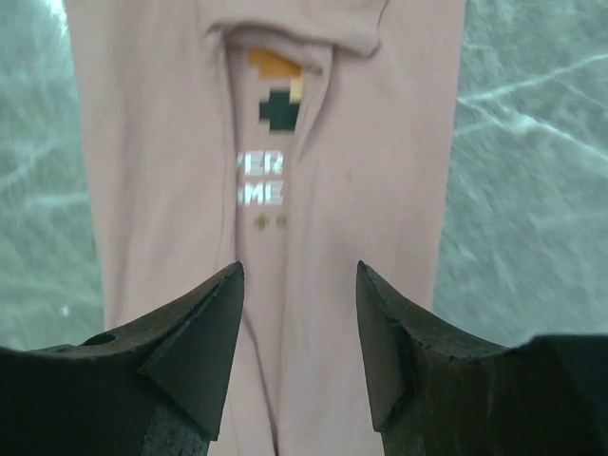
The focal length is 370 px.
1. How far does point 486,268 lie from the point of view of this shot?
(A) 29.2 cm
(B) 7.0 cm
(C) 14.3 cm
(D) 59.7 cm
A
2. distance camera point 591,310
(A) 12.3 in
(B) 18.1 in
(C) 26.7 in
A
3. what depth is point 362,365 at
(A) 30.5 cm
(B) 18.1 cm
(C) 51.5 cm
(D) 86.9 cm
A
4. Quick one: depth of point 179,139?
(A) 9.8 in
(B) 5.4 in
A
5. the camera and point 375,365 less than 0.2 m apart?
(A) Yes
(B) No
A
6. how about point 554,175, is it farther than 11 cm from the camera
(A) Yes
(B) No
A
